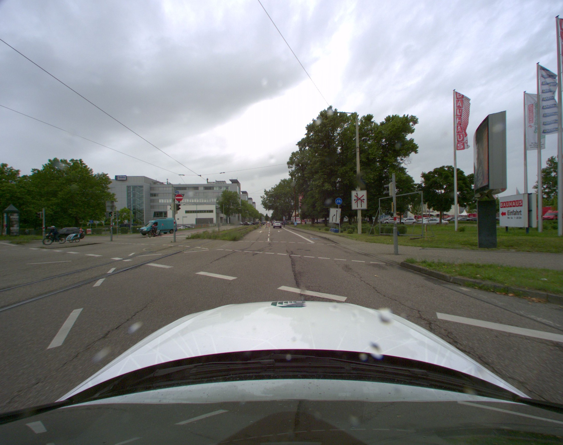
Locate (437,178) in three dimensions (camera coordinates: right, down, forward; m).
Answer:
(20.17, -5.63, 28.01)

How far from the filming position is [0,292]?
467cm

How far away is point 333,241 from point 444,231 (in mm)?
8831

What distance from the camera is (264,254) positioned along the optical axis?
924cm

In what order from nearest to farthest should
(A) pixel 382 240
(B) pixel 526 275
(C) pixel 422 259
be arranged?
(B) pixel 526 275 → (C) pixel 422 259 → (A) pixel 382 240

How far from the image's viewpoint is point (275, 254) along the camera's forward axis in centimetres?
906

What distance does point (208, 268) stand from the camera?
22.2 ft

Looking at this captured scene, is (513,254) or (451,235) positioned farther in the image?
(451,235)

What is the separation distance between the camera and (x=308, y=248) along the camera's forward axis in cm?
1085

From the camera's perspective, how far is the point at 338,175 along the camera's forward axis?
38.1 metres

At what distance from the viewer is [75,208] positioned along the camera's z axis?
42.0 m

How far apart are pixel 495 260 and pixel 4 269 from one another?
16.4 metres

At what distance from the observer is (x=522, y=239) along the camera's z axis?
10.1 metres

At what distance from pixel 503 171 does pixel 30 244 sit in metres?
35.5

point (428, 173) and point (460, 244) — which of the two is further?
point (428, 173)

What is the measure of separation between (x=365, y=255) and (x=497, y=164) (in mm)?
5849

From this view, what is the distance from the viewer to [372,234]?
16889 millimetres

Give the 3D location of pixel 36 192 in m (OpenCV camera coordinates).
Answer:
(-50.82, -5.76, 43.01)

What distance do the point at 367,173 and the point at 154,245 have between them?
29777mm

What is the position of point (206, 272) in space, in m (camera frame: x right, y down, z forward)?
(-2.30, 1.47, 6.11)

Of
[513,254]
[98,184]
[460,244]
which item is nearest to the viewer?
[513,254]

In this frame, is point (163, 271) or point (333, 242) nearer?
point (163, 271)

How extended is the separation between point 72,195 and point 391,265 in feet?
188
